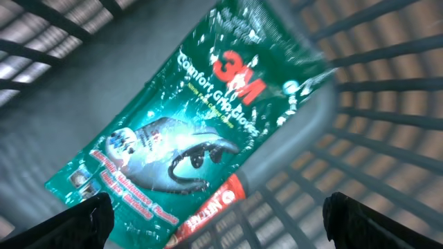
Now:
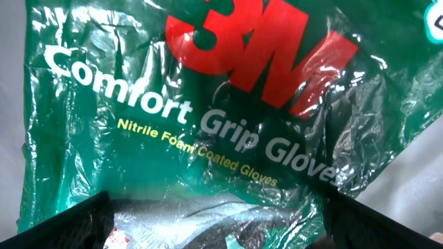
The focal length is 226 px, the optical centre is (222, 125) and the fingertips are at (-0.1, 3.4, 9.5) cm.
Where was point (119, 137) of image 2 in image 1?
[184, 89]
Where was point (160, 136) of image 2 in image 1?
[198, 94]
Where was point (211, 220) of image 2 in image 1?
[201, 140]
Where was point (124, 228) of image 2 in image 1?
[163, 133]
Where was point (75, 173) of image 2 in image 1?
[159, 99]
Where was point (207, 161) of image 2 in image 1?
[210, 110]
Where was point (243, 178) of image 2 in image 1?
[219, 120]
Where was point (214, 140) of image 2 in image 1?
[215, 102]
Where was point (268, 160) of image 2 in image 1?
[231, 115]
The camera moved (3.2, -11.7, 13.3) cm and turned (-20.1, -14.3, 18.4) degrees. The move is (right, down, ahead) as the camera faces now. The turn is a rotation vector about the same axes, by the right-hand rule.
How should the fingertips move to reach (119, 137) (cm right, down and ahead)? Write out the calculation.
In image 1: (184, 89)
Lens distortion: small
Without the rotation = (184, 89) rotated by (20.1, 14.3, -18.4) degrees = (215, 8)
Shift in y = 8 - 137 = -129 px
Pixels from centre = 8 - 125 = -117 px
Depth = (focal length · move down - pixels from centre · move ahead) / shift = (226 · (-11.7) - (-117) · 13.3) / (-129) = (-2644.2 - (-1556.1)) / (-129) = -1088.1 / (-129) = 8.4 cm
Right of the camera = (x - centre x) · depth / focal length = (119 - 222) · 8.4 / 226 = -3.8 cm
Down from the camera = (y - centre y) · depth / focal length = (137 - 125) · 8.4 / 226 = 0.4 cm
Offset = (right, down, depth) - fingertips = (-3.8, 0.4, 8.4) - (-0.1, 3.4, 9.5) = (-3.7, -3.0, -1.1) cm
Would the fingertips close on that exact spot? no
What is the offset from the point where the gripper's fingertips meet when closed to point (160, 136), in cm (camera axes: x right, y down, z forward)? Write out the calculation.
In image 1: (198, 94)
Lens distortion: small
Without the rotation = (198, 94) rotated by (20.1, 14.3, -18.4) degrees = (231, 8)
Shift in y = 8 - 136 = -128 px
Pixels from centre = 8 - 125 = -117 px
Depth = (focal length · move down - pixels from centre · move ahead) / shift = (226 · (-11.7) - (-117) · 13.3) / (-128) = (-2644.2 - (-1556.1)) / (-128) = -1088.1 / (-128) = 8.5 cm
Right of the camera = (x - centre x) · depth / focal length = (160 - 222) · 8.5 / 226 = -2.3 cm
Down from the camera = (y - centre y) · depth / focal length = (136 - 125) · 8.5 / 226 = 0.4 cm
Offset = (right, down, depth) - fingertips = (-2.3, 0.4, 8.5) - (-0.1, 3.4, 9.5) = (-2.2, -3.0, -1.0) cm
Would the fingertips close on that exact spot? no
